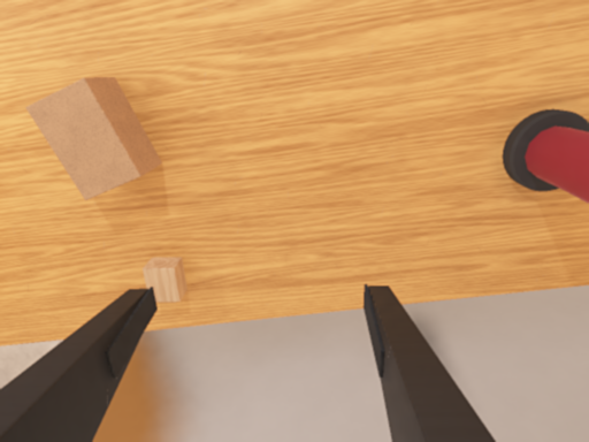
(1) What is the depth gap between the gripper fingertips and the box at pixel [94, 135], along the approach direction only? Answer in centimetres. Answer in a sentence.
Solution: The along-axis distance from the fingertips to the box at pixel [94, 135] works out to 28.4 cm.
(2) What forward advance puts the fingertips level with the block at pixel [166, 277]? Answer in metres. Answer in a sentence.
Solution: The block at pixel [166, 277] lies ahead of the gripper tips, along the gripper axis, by 0.310 m.
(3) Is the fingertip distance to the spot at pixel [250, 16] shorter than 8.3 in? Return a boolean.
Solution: false
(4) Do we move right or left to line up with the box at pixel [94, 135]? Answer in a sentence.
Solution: Compared with the jaws, the box at pixel [94, 135] is off to the left.
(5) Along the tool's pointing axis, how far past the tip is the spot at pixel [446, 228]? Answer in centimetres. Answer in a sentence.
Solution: In the pointing direction, the distance still to close between the jaws and the spot at pixel [446, 228] is 34.1 cm.
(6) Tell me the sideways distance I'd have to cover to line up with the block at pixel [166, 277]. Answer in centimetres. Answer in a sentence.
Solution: In the left-right direction, the block at pixel [166, 277] is displaced from the claw by 16.1 cm to the left.
